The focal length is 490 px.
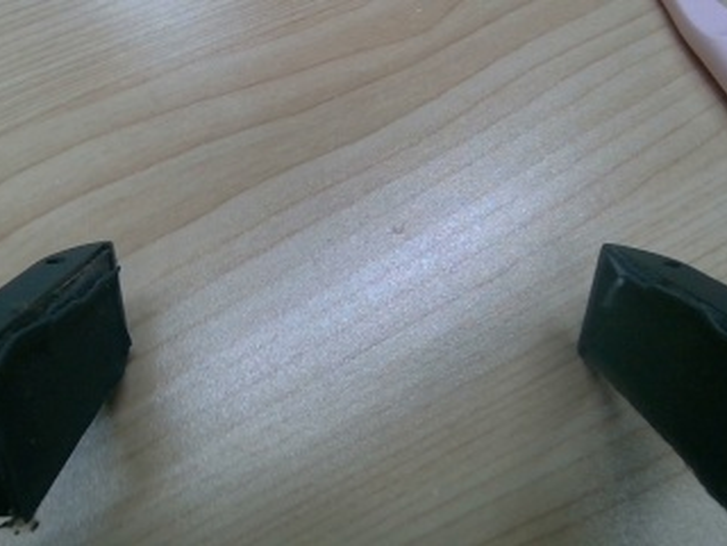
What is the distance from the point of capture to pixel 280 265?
0.11 metres

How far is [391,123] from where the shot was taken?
4.87 inches

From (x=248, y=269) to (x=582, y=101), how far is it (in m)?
0.10

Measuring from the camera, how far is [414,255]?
0.361 ft

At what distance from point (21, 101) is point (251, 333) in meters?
0.09

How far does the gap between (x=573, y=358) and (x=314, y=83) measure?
0.293 feet

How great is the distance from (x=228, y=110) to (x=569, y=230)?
0.09 metres

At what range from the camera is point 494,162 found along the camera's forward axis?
0.400ft

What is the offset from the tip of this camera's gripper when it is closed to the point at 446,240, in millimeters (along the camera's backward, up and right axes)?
(0, 9, 18)

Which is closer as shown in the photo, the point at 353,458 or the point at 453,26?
the point at 353,458

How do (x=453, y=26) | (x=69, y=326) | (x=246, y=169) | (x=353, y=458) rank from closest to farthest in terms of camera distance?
(x=69, y=326)
(x=353, y=458)
(x=246, y=169)
(x=453, y=26)

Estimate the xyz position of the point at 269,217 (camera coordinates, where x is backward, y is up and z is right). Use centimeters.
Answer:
(-11.1, 1.3, -2.2)

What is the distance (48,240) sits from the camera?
104mm

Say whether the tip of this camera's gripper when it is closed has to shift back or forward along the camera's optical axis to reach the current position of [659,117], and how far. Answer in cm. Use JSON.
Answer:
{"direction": "forward", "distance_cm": 2.0}

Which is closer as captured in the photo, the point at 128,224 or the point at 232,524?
the point at 232,524

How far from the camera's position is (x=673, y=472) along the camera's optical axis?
0.320 ft

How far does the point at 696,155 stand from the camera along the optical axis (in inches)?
5.03

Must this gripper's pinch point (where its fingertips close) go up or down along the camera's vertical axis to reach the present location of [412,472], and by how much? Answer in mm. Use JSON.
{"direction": "down", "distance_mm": 35}

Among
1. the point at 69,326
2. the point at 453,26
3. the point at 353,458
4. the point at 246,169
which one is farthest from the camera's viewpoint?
the point at 453,26

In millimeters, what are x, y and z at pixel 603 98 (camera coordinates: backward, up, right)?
(-133, 45, 62)

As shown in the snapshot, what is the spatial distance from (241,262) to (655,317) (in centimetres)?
7.6

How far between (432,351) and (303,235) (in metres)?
0.04

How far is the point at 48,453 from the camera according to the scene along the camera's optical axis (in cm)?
6.5

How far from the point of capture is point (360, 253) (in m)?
0.11

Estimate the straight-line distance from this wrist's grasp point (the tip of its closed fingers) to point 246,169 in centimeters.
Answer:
3.9

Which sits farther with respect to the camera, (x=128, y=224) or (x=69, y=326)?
(x=128, y=224)

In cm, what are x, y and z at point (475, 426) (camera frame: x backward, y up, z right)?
(-9.7, -3.0, 2.1)
